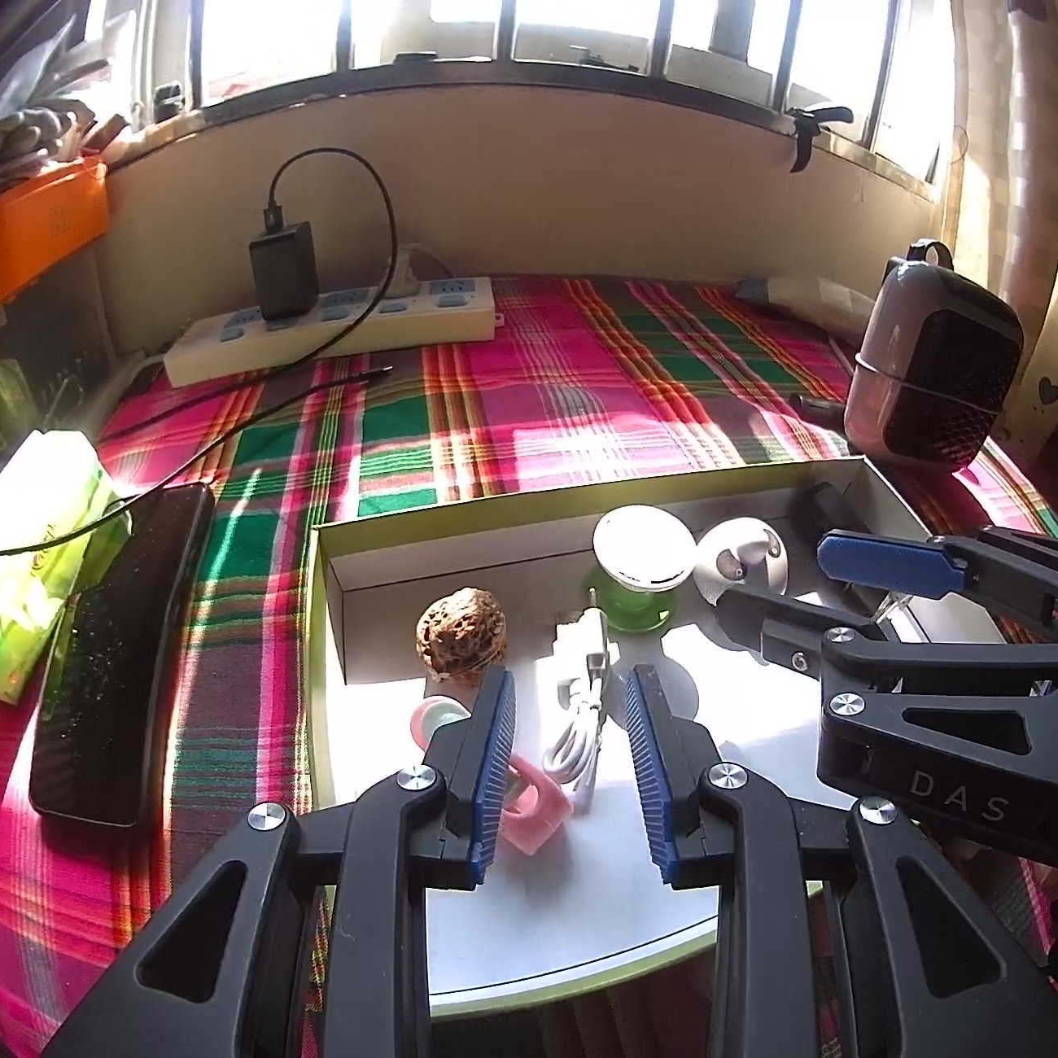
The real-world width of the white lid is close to 3.4 centimetres.
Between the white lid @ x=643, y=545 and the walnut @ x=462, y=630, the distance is 6.4 centimetres.
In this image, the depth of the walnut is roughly 14.0 centimetres.
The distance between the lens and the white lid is 16.2 centimetres.
